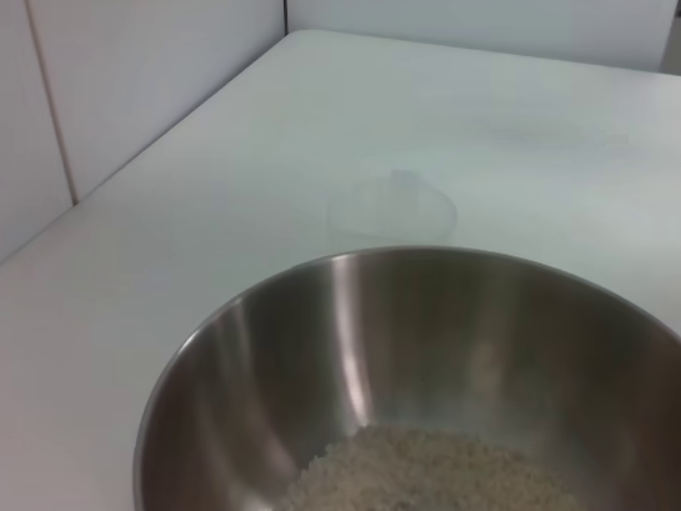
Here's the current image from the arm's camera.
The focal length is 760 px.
Is it the case that the spot at pixel 414,166 is closer to the camera than the spot at pixel 328,497? Reply YES or NO. Answer: NO.
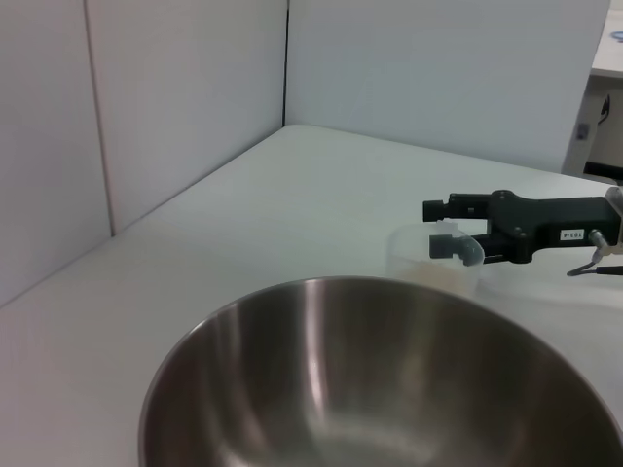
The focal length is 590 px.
Is it the case that the spot at pixel 21,282 is closer to the camera than the spot at pixel 124,423? Reply YES or NO. Answer: NO.
